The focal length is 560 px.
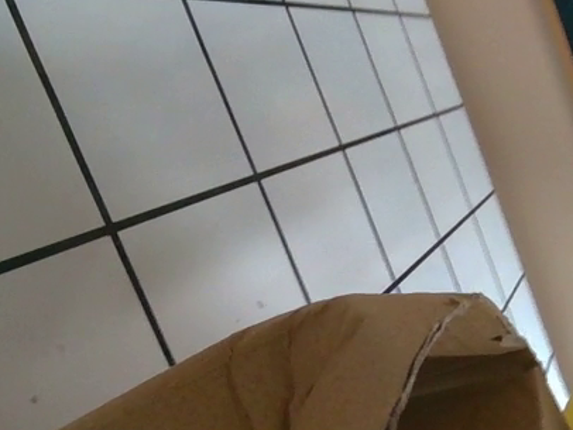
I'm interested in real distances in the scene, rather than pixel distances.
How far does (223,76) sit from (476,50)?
1.403 ft

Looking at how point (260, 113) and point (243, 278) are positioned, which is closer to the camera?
point (243, 278)

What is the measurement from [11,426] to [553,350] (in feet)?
2.095

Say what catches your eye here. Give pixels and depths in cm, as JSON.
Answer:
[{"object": "pale wooden post", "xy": [514, 106], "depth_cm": 62.8}]

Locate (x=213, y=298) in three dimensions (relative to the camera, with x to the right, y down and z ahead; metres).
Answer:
(-0.033, 0.037, 0.248)

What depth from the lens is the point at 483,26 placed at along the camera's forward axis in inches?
24.72

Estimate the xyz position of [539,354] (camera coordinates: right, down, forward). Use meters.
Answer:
(0.276, 0.152, 0.596)

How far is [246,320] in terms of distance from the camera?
0.261 meters

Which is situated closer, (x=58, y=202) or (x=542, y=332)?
(x=58, y=202)

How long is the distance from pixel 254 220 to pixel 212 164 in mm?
36

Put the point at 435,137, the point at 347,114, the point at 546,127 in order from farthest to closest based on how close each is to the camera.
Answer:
the point at 546,127 → the point at 435,137 → the point at 347,114

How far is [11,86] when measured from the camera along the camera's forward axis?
0.667 ft

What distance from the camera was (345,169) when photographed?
1.229ft

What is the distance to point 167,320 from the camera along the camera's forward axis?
0.224 m

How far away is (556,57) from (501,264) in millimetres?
227

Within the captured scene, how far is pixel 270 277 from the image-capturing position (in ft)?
0.927

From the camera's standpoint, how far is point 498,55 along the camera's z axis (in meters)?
0.625

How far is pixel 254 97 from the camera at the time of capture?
31.8cm
